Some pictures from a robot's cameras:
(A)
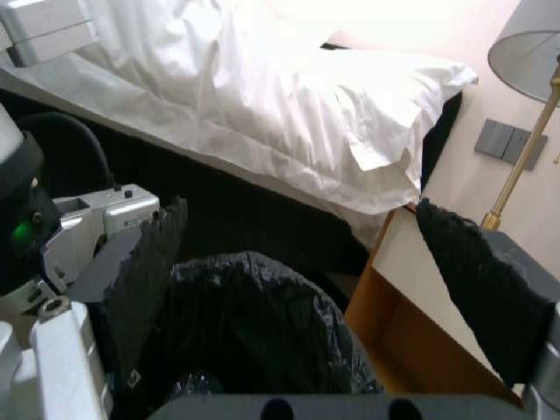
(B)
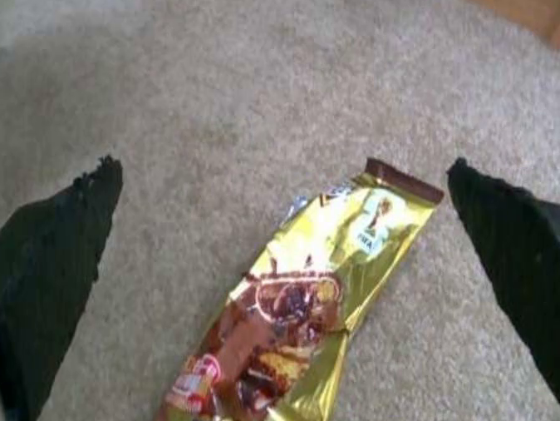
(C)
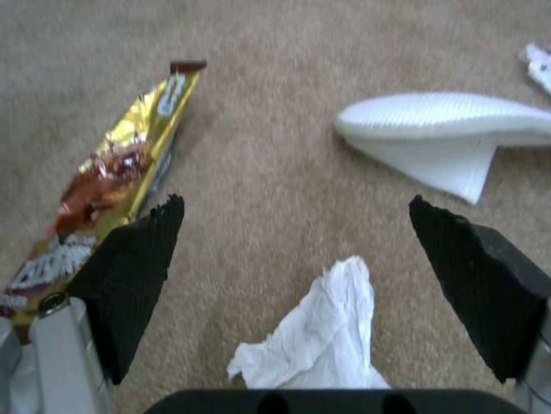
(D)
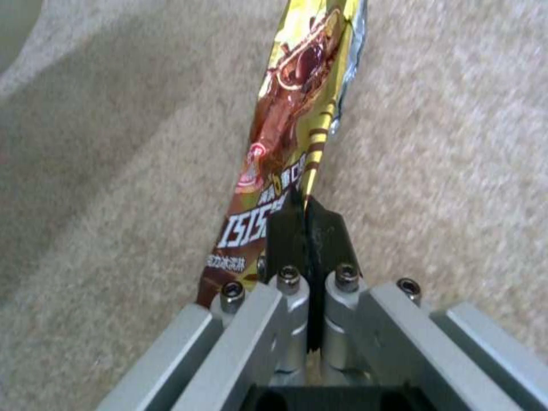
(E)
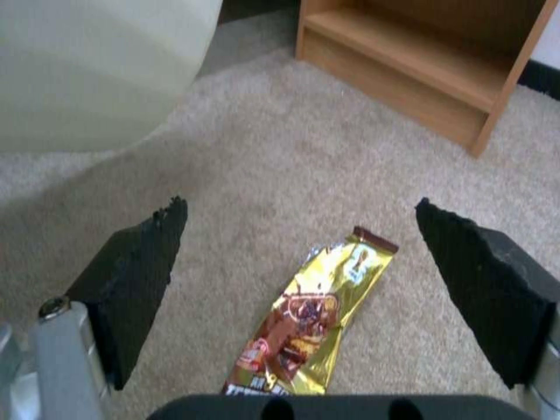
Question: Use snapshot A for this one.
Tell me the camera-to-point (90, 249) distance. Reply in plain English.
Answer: Estimated at 20.1 cm.

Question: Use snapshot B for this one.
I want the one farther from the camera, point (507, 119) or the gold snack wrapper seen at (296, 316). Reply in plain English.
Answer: It would be point (507, 119).

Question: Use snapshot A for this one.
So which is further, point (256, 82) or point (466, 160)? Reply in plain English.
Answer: Farther: point (466, 160)

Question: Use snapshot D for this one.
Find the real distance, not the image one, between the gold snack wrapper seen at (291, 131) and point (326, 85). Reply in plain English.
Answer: Just about 2.5 cm.

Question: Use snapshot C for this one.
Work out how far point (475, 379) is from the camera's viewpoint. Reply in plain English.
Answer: It's roughly 17.7 cm from the lens.

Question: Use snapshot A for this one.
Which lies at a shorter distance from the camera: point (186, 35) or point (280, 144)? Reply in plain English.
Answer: The nearer one is point (186, 35).

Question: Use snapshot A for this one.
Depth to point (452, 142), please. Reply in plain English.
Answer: 106.9 cm.

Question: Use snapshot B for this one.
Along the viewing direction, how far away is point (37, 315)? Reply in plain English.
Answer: About 7.8 cm.

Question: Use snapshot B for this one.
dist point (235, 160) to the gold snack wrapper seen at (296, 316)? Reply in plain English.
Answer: Around 10.5 cm, point to point.

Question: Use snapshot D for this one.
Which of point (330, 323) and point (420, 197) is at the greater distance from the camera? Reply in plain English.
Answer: Point (420, 197), it's more distant.

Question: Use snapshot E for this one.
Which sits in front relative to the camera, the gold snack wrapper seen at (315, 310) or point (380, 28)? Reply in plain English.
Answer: Looks like the gold snack wrapper seen at (315, 310).

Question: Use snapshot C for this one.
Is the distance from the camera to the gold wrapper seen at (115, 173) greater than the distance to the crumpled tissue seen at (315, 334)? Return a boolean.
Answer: true

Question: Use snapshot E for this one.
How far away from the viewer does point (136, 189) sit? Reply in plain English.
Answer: The depth is 34.4 cm.

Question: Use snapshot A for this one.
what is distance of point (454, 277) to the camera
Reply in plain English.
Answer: The camera is 10.3 cm from point (454, 277).

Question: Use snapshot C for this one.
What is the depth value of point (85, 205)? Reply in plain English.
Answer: That's 20.8 cm.

